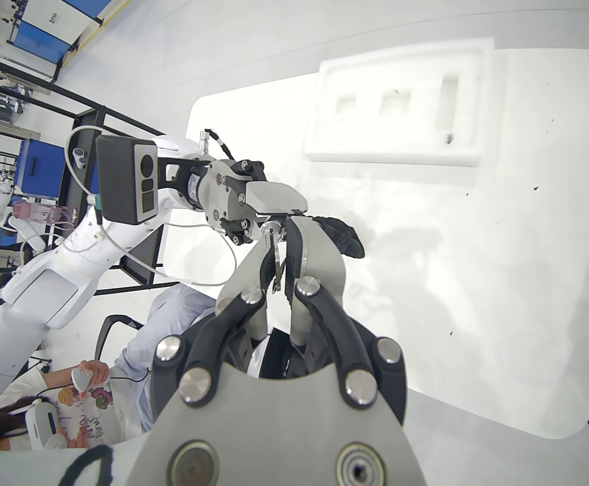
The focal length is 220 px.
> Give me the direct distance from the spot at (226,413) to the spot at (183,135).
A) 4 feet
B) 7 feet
B) 7 feet
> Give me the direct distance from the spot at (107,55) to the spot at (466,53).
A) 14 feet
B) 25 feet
A) 14 feet
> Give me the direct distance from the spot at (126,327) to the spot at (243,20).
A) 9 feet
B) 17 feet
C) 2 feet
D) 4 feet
A) 9 feet
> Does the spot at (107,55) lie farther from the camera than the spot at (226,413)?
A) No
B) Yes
B) Yes
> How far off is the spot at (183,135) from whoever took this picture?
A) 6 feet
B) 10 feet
A) 6 feet
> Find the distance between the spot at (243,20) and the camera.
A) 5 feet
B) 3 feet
A) 5 feet
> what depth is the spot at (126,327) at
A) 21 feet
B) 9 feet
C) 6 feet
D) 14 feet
C) 6 feet
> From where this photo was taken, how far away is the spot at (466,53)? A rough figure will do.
1 foot
